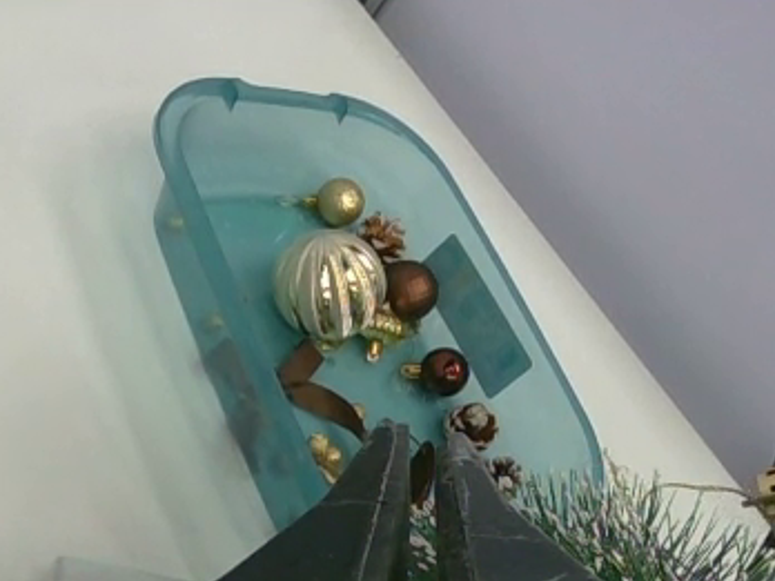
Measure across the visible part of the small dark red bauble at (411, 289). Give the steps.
True span ≈ 4.6 cm
Edges: (411, 261), (411, 321)
Span in pixels = 321 − 261 = 60 px
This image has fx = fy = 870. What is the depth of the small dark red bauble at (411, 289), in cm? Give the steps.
Depth = focal length × true span / span in pixels = 870 × 4.6 / 60 = 66.7 cm
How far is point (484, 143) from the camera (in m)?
0.958
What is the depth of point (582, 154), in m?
0.895
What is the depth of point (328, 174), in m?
0.689
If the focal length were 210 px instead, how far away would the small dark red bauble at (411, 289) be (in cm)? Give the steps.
Depth = focal length × true span / span in pixels = 210 × 4.6 / 60 = 16.1 cm
